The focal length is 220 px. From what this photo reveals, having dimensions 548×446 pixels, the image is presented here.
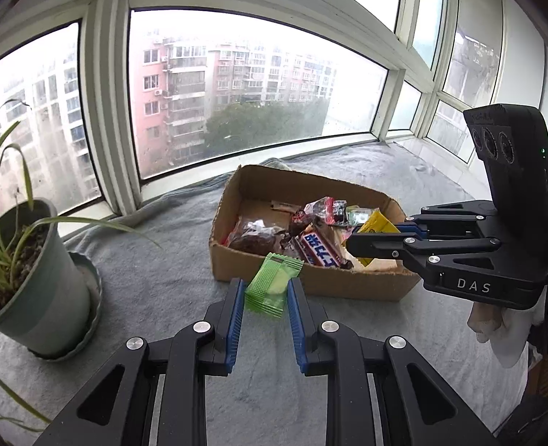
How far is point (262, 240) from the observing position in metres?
0.26

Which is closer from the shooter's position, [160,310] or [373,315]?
[160,310]

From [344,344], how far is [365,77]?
76.6 cm

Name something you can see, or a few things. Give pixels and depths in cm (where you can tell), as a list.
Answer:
- green potted plant (27, 276)
- yellow packet (377, 223): 15.8 cm
- green snack packet (273, 284): 12.7 cm
- grey blanket (154, 276): 23.3 cm
- cardboard box (306, 280)

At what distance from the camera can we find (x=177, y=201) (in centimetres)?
33.3

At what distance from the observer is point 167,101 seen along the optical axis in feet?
0.91

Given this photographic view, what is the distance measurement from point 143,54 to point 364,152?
65.8 cm

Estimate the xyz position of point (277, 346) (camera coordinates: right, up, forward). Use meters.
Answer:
(0.004, -0.124, 0.199)

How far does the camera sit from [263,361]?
186mm

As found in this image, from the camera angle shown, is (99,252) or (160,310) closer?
(160,310)

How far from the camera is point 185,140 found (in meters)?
0.34

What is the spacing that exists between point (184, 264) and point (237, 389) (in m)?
0.16

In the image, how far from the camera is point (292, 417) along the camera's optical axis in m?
0.14

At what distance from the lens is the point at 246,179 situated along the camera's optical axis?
0.34 meters

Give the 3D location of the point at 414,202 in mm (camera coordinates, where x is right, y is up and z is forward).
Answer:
(349, 52, 473)

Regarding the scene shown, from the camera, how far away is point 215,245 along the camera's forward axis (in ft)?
0.67

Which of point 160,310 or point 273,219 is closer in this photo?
point 160,310

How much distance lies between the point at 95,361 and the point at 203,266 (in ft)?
0.58
